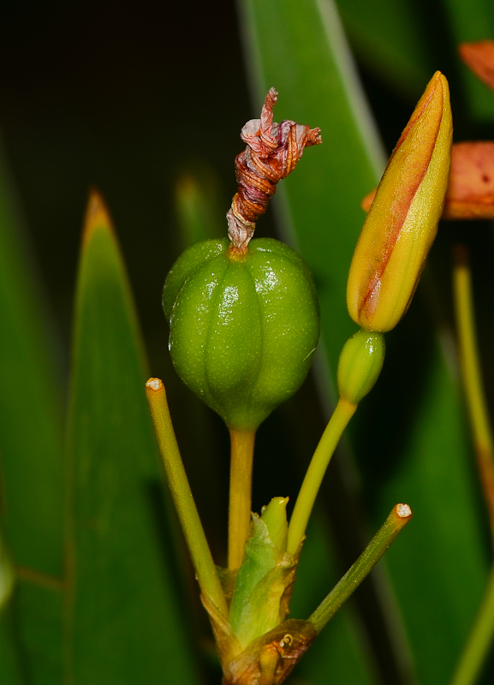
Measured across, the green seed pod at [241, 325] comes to 1.7 centimetres.
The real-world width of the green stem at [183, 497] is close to 0.2 centimetres.
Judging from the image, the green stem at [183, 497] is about 2.9 centimetres long.
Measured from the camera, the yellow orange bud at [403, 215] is 12.5 centimetres away.
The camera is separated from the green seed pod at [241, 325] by 12.8 centimetres.
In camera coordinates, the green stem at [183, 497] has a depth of 13.2 centimetres.
